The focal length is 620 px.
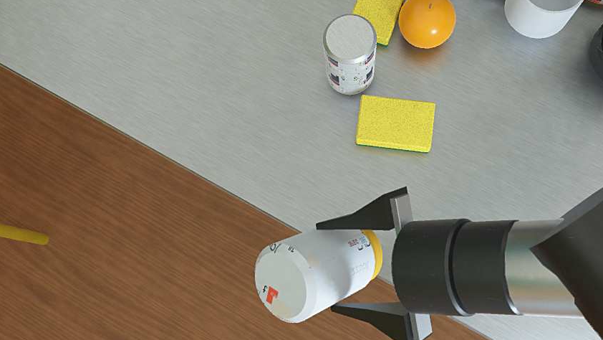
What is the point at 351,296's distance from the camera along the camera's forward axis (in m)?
1.494

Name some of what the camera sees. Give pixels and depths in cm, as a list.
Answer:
- jar (316, 270): 51.1 cm
- can (349, 53): 75.6 cm
- sponge (395, 123): 83.0 cm

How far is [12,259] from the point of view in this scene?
158.2 centimetres

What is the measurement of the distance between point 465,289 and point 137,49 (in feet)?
2.118

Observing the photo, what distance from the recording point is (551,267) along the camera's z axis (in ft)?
1.308

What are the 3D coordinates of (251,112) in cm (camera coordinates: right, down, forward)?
(-7.0, -8.1, 87.9)

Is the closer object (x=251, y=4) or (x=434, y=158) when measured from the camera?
(x=434, y=158)

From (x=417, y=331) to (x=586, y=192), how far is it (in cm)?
43.6

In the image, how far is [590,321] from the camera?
39.5 centimetres

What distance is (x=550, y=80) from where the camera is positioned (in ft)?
2.799

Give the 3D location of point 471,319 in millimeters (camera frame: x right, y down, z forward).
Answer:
(217, 190, 796)

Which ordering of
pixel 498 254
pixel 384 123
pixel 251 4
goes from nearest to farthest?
pixel 498 254 < pixel 384 123 < pixel 251 4

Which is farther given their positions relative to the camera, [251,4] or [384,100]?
[251,4]

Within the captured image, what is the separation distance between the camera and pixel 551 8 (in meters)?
0.871

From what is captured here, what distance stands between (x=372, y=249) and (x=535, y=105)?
0.407 metres

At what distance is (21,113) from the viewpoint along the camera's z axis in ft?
5.460

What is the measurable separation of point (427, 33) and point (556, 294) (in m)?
0.493

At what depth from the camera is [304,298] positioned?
0.510m
